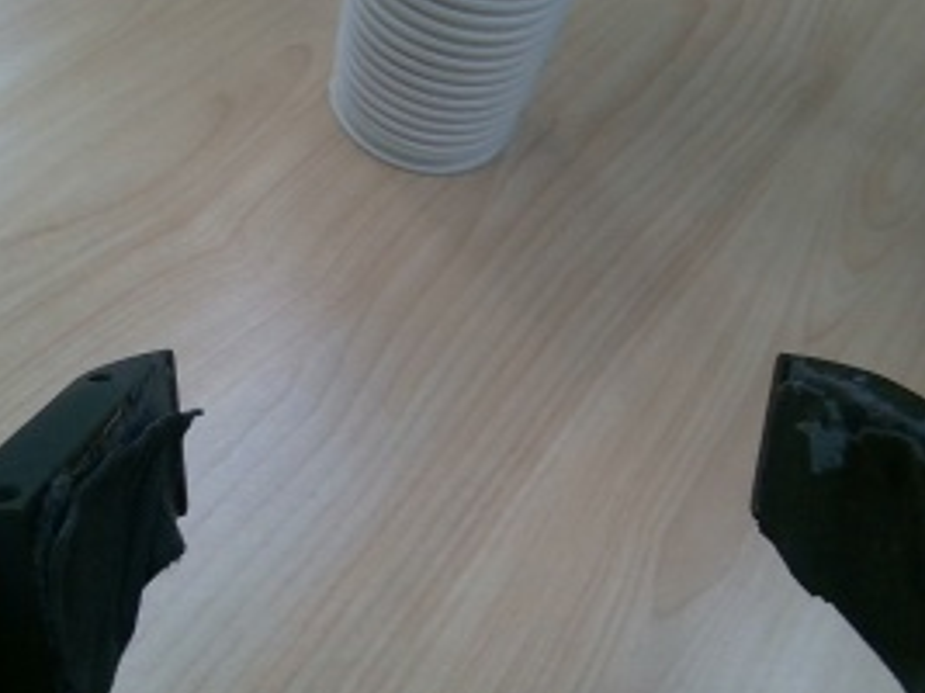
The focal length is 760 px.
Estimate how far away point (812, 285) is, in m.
0.291
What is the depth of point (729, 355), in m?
0.268
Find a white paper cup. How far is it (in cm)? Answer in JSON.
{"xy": [448, 29], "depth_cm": 22.6}
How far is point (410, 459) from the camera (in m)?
0.227
